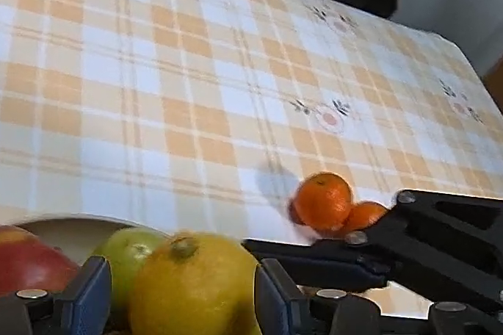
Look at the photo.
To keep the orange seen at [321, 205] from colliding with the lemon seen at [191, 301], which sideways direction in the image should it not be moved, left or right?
Left
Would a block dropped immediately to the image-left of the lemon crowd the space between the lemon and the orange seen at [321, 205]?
No
